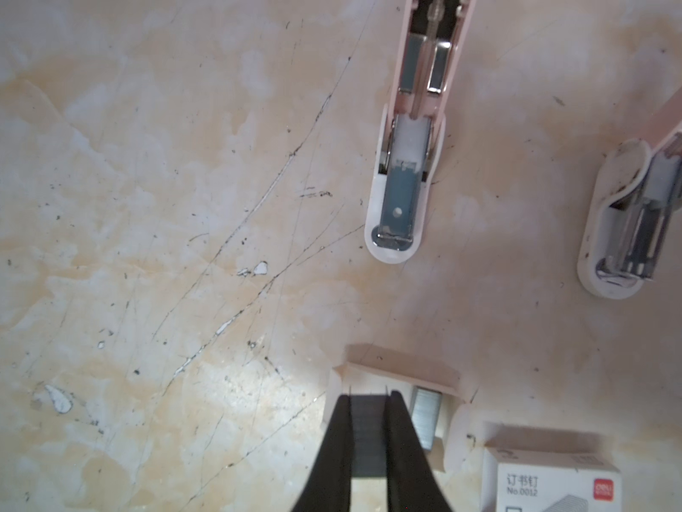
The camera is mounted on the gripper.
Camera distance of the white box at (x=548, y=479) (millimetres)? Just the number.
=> 119
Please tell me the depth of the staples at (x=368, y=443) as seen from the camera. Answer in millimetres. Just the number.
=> 73
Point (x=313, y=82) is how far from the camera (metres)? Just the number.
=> 0.148
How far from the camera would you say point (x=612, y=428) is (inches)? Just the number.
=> 5.1
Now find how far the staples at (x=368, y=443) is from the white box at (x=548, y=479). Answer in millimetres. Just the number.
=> 106
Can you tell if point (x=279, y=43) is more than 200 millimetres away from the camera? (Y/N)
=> N
